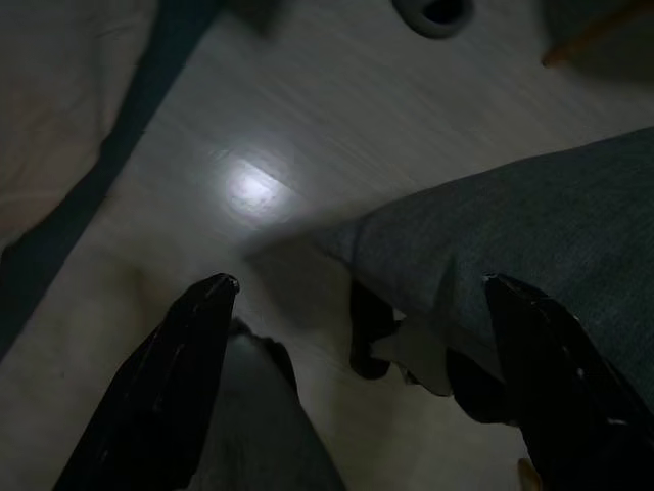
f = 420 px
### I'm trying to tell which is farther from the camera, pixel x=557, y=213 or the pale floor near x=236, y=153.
My answer is the pale floor near x=236, y=153.

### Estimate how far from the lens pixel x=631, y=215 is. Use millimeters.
Looks like 144 millimeters.

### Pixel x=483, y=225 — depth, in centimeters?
Roughly 17.8 centimeters from the viewpoint.

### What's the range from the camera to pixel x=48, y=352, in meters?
Somewhere near 0.568 meters.

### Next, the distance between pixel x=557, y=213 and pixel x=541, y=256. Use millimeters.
That's roughly 22 millimeters.

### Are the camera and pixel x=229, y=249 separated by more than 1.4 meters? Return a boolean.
False

